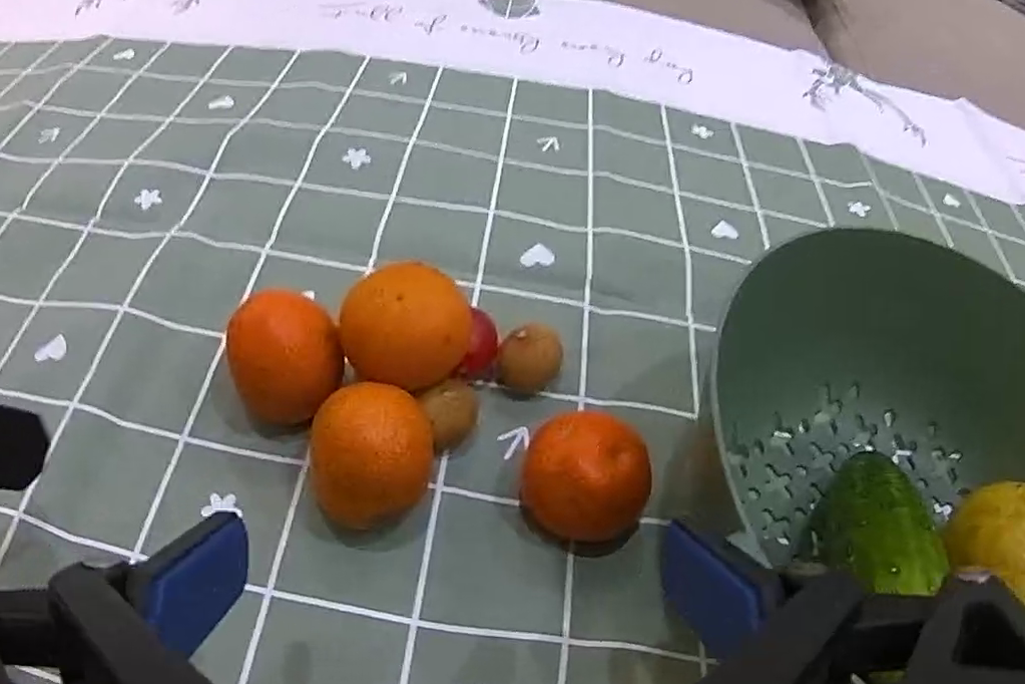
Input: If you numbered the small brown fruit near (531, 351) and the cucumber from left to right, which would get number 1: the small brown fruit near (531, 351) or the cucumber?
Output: the small brown fruit
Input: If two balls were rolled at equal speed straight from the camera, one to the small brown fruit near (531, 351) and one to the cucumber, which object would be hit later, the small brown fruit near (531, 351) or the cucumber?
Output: the small brown fruit
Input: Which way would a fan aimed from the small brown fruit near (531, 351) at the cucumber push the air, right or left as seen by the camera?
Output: right
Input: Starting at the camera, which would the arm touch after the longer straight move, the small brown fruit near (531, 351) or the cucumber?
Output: the small brown fruit
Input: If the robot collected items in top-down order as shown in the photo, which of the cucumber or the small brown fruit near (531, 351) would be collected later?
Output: the cucumber
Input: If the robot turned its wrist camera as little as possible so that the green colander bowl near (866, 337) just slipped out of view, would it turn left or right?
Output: left
